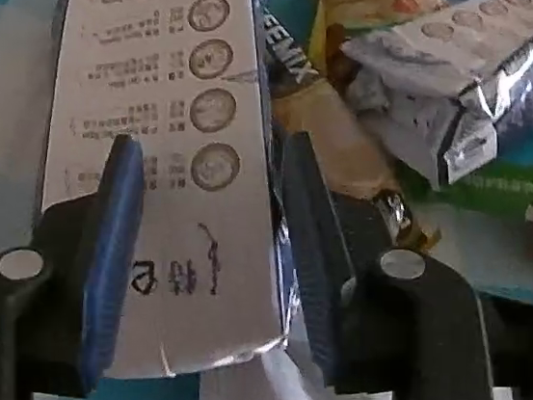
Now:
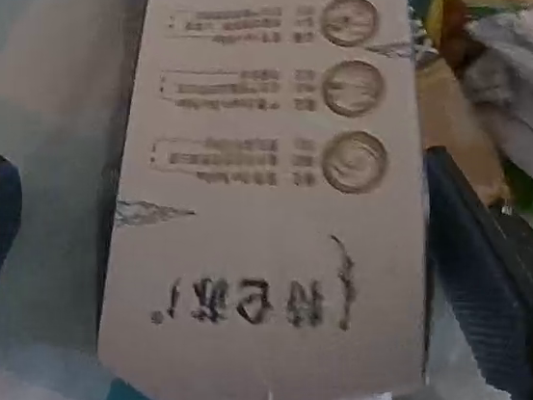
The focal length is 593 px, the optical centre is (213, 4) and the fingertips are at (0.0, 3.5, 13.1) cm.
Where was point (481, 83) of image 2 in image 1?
[360, 93]
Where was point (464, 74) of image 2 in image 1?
[346, 88]
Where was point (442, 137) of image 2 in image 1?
[322, 143]
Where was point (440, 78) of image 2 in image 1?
[321, 94]
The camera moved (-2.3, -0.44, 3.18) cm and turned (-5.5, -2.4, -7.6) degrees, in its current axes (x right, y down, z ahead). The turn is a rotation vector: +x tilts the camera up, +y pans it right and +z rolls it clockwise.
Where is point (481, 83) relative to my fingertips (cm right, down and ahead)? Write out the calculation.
Same point in image 1: (360, 93)
Lens distortion: too large to triangulate
Depth by eye ≈ 15.1 cm
Right of the camera ≈ 7.4 cm
Down from the camera ≈ 2.2 cm
Offset = (right, down, depth) - fingertips = (7.4, 2.2, 15.1) - (0.0, 3.5, 13.1) = (7.4, -1.3, 2.0) cm
Between the fingers? no
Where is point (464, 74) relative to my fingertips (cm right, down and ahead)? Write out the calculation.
Same point in image 1: (346, 88)
Lens distortion: too large to triangulate
Depth by eye ≈ 15.7 cm
Right of the camera ≈ 7.1 cm
Down from the camera ≈ 2.0 cm
Offset = (right, down, depth) - fingertips = (7.1, 2.0, 15.7) - (0.0, 3.5, 13.1) = (7.1, -1.5, 2.6) cm
Between the fingers? no
